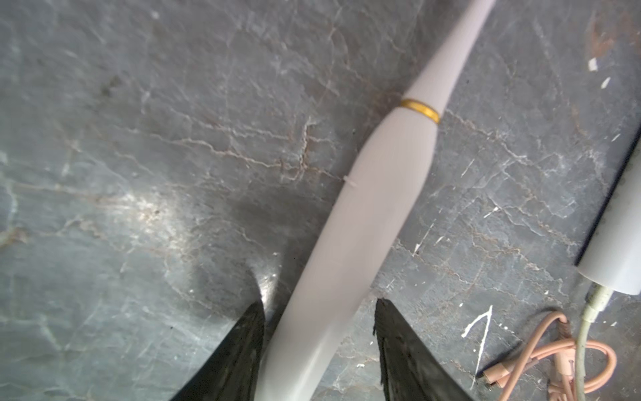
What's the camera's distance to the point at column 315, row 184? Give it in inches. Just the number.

3.4

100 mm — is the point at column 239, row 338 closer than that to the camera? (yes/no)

yes

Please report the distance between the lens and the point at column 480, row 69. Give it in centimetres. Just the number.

9.0

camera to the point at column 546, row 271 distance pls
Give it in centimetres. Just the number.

13.9

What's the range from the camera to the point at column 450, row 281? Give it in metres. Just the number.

0.120

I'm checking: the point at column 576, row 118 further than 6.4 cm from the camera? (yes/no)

yes

